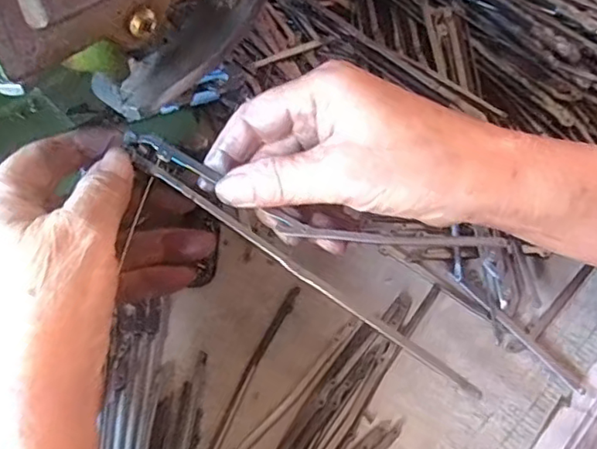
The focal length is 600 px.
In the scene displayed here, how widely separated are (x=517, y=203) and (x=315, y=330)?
110 millimetres

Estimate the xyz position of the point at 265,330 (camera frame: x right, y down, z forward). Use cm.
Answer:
(-1.6, 5.0, 28.8)

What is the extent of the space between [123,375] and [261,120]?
130mm

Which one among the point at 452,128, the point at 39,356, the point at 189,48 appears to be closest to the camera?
the point at 39,356

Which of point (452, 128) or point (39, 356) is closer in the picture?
point (39, 356)

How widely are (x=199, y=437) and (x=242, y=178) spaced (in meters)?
0.112

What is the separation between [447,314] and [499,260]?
0.037 metres

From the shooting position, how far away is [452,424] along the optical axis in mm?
264

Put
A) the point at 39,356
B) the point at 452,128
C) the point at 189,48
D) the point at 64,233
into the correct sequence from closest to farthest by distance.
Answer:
the point at 39,356
the point at 64,233
the point at 452,128
the point at 189,48

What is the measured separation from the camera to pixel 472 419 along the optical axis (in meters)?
0.265

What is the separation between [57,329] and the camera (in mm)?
182

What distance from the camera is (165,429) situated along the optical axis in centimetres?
26.0

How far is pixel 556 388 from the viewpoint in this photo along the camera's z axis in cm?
27.4

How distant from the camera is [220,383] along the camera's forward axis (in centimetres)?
27.3

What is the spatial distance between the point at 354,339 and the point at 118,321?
4.41 inches

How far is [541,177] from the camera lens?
23.3 centimetres

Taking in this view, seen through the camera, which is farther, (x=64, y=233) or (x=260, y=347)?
(x=260, y=347)

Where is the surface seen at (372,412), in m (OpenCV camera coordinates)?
(0.033, 0.083, 0.267)

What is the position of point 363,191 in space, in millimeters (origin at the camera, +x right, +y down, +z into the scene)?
(25, -13, 231)

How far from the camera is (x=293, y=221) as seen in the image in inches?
10.18

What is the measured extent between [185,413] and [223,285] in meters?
0.065

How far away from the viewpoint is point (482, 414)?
0.874 feet

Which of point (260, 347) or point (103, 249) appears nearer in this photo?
point (103, 249)
